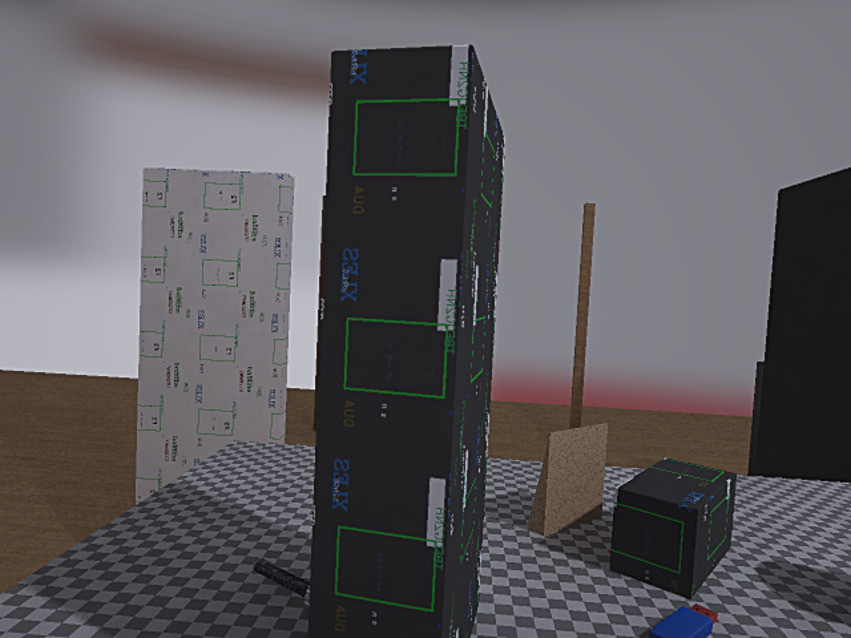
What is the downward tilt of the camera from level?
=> approximately 3°
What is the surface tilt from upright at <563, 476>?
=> approximately 0°
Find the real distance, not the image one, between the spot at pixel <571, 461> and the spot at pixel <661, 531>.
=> approximately 3.5 in
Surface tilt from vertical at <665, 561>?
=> approximately 0°
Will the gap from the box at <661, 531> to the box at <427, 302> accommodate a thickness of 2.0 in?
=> yes
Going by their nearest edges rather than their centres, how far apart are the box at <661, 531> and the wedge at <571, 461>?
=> approximately 1.6 in
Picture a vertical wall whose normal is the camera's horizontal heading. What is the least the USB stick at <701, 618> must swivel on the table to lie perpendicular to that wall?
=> approximately 49°
